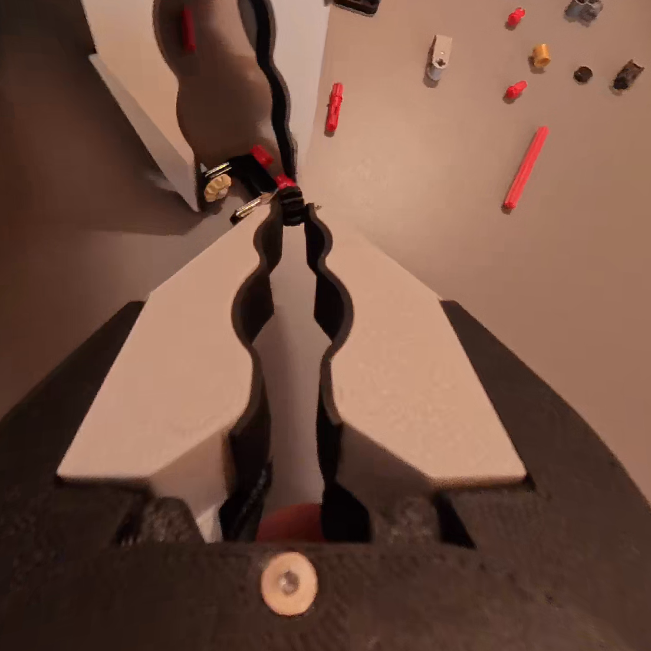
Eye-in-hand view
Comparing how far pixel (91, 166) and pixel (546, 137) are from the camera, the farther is pixel (546, 137).
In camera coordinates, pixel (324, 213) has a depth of 12cm.
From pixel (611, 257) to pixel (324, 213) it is 15cm.
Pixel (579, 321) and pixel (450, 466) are 16cm apart.
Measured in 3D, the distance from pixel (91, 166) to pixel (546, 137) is 20cm.
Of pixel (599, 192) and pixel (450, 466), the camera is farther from pixel (599, 192).
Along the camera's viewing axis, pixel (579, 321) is 20cm out.
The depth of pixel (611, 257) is 21cm.
